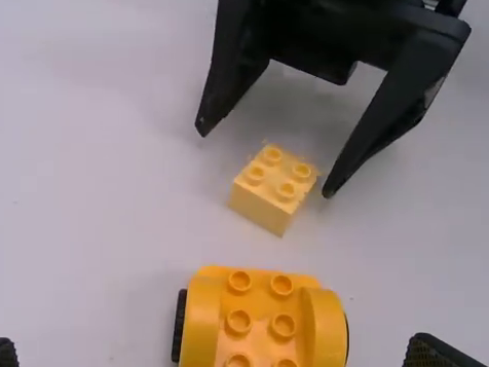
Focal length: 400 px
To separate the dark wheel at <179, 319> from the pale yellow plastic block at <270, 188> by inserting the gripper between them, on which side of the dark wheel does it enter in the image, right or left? right
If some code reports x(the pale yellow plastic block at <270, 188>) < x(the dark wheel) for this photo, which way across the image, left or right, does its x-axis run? left
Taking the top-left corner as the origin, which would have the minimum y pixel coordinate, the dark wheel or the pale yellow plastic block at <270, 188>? the pale yellow plastic block
